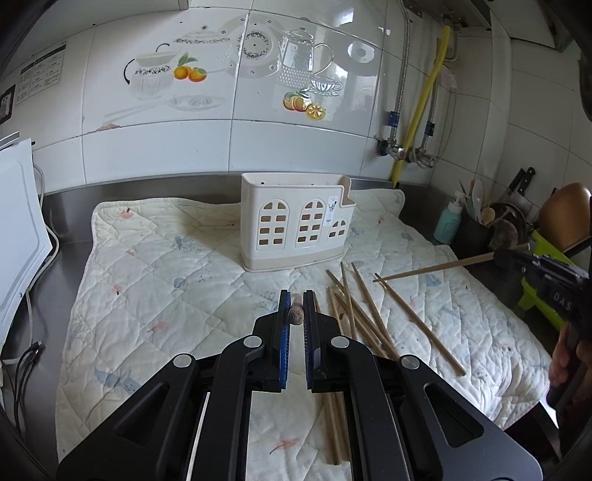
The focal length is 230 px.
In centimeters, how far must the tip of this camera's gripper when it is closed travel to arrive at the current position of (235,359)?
6.6

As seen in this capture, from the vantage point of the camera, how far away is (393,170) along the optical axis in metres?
0.601

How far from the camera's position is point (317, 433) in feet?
0.510

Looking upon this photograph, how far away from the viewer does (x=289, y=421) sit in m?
0.165

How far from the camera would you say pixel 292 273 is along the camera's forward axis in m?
0.364

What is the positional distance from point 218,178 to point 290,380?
0.371 meters

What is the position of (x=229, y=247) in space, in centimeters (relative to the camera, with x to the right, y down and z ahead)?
(-12.5, 1.5, 40.0)

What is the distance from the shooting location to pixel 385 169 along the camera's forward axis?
590 millimetres

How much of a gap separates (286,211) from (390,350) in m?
0.236

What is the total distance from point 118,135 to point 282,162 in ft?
1.173

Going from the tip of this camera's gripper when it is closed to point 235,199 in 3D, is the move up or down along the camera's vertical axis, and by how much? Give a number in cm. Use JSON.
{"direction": "up", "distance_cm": 11.5}

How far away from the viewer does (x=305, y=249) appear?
14.76 inches

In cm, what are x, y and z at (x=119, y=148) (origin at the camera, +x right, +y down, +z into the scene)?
(-34.9, -17.7, 31.6)

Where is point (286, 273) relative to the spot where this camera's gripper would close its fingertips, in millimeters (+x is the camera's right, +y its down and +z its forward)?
(-18, 20, 232)

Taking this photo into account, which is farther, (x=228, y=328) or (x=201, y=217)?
(x=201, y=217)

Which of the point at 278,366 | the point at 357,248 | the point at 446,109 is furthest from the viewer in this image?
the point at 446,109

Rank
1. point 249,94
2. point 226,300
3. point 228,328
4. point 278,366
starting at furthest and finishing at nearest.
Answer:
point 249,94
point 226,300
point 228,328
point 278,366

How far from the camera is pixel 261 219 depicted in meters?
0.316

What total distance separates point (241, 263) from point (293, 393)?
0.227 meters

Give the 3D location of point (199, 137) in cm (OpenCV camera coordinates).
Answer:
(-19.1, -19.7, 37.9)

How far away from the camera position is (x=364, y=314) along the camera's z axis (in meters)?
0.295

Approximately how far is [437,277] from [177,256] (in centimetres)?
49.9

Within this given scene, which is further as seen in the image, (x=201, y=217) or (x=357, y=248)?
(x=357, y=248)

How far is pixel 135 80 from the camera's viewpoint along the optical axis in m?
0.261

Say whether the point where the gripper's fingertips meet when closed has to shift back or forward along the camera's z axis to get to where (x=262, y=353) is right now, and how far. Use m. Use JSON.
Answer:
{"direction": "back", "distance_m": 0.054}

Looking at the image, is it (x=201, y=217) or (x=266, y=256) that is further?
(x=201, y=217)
